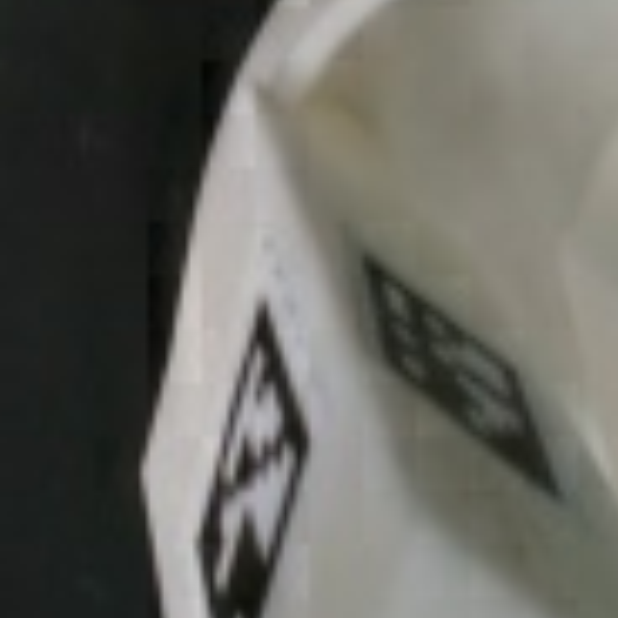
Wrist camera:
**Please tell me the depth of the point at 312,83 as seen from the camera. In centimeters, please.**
15.2cm, roughly.

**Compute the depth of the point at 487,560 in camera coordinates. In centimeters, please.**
8.6cm, roughly.

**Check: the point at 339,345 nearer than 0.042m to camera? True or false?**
False.

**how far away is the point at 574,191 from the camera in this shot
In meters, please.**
0.167m.

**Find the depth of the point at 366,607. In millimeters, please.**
Roughly 88mm.

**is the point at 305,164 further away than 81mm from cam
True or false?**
True.

